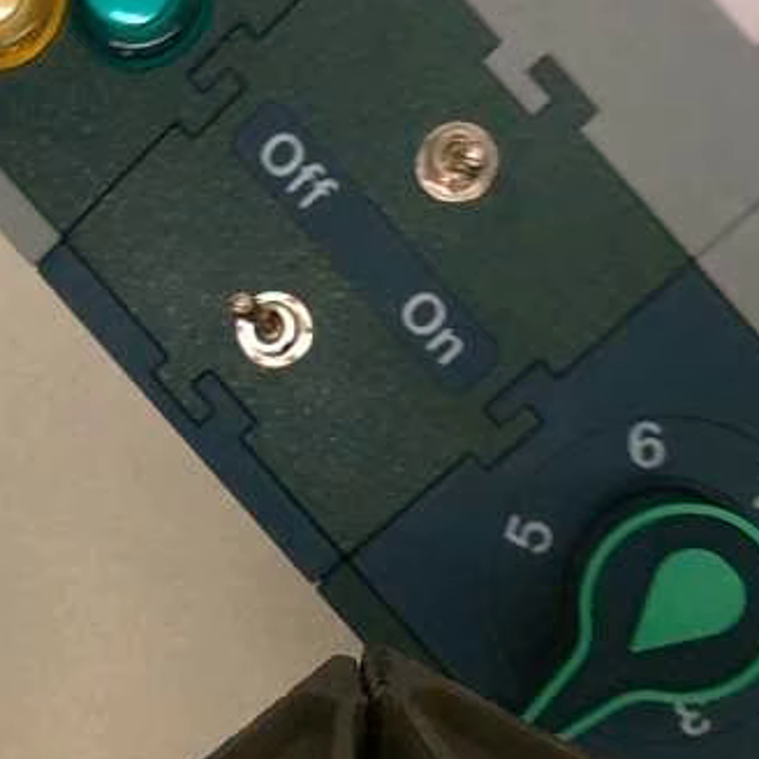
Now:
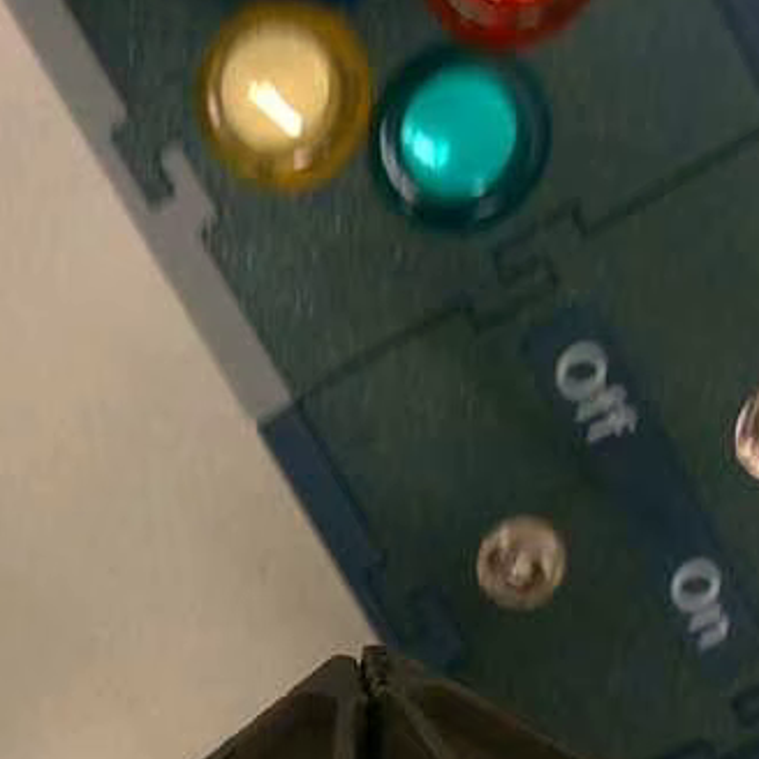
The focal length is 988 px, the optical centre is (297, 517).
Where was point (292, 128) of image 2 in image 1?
[4, 9]
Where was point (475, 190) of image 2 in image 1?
[160, 26]
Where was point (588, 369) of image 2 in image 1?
[288, 150]
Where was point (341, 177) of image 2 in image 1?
[55, 43]
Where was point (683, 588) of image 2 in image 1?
[414, 319]
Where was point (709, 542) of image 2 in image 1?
[424, 274]
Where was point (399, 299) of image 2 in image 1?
[124, 132]
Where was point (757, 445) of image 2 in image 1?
[439, 180]
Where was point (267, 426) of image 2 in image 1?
[42, 262]
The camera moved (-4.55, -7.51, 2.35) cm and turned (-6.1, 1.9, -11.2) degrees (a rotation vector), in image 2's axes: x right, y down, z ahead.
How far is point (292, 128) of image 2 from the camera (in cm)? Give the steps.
In image 1: (4, 9)
Lens distortion: small
With the camera's turn undone = (4, 9) rotated by (6.1, -1.9, 11.2) degrees = (71, -193)
Shift in y = -193 - 128 = -321 px
Pixels from centre = -193 - 517 = -710 px
Depth = (focal length · move down - pixels from centre · move ahead) / shift = (988 · (-7.51) - (-710) · 2.35) / (-321) = (-7419.88 - (-1668.5)) / (-321) = -5751.38 / (-321) = 17.9 cm
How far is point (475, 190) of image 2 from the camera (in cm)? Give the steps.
In image 1: (160, 26)
Lens distortion: small
With the camera's turn undone = (160, 26) rotated by (6.1, -1.9, 11.2) degrees = (232, -137)
Shift in y = -137 - 190 = -327 px
Pixels from centre = -137 - 517 = -654 px
Depth = (focal length · move down - pixels from centre · move ahead) / shift = (988 · (-7.51) - (-654) · 2.35) / (-327) = (-7419.88 - (-1536.9)) / (-327) = -5882.98 / (-327) = 18.0 cm
